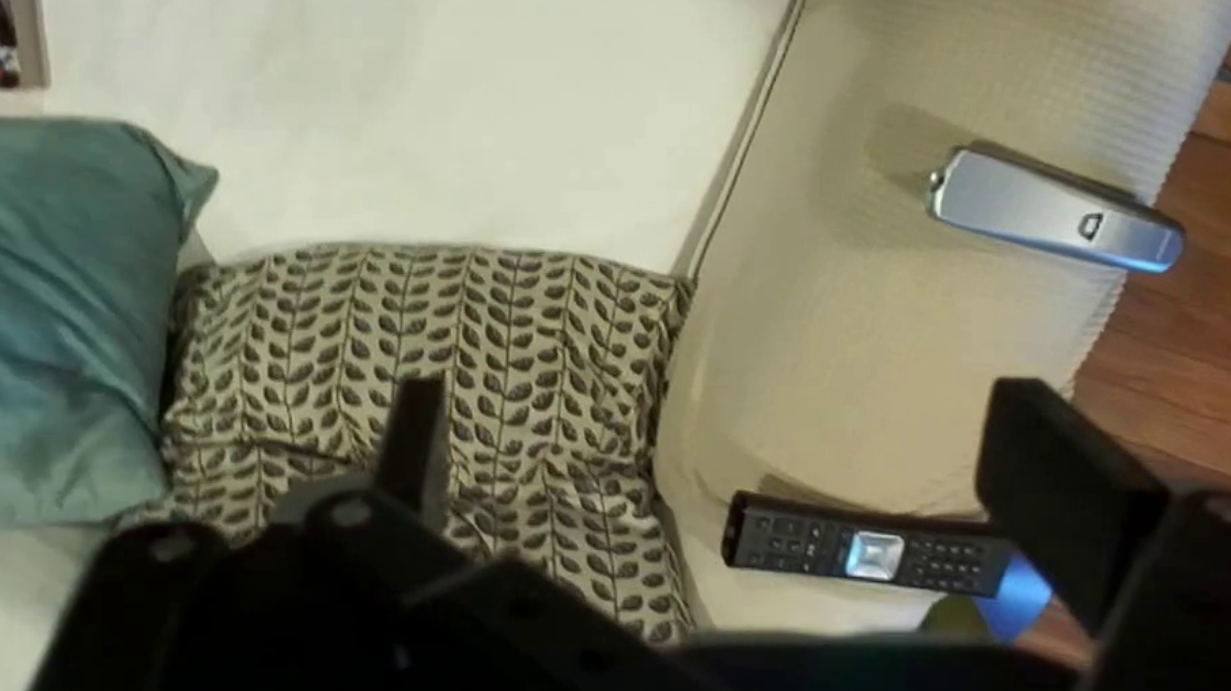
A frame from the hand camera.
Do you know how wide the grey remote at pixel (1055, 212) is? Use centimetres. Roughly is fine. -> 5 cm.
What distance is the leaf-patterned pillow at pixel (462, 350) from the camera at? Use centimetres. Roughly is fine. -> 76 cm.
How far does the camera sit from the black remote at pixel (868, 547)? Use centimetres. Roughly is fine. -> 65 cm.
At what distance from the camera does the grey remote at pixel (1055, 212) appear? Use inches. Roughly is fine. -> 23 in.
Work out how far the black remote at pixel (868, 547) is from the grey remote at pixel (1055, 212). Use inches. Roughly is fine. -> 9 in.
